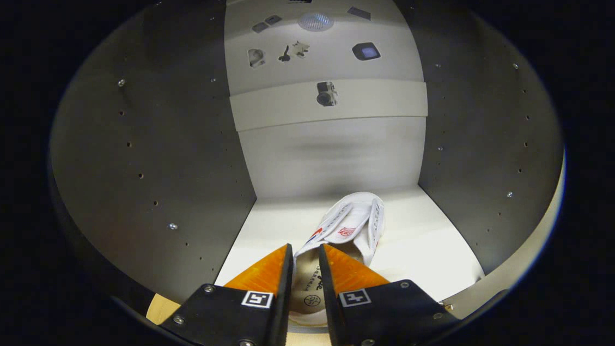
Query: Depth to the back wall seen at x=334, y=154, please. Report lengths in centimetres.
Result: 29.1
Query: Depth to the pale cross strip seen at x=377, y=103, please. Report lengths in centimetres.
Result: 24.5
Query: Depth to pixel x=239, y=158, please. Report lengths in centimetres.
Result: 29.1
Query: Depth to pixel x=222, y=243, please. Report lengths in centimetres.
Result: 20.7
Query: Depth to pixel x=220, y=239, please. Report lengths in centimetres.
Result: 20.6
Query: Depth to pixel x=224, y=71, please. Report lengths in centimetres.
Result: 23.1
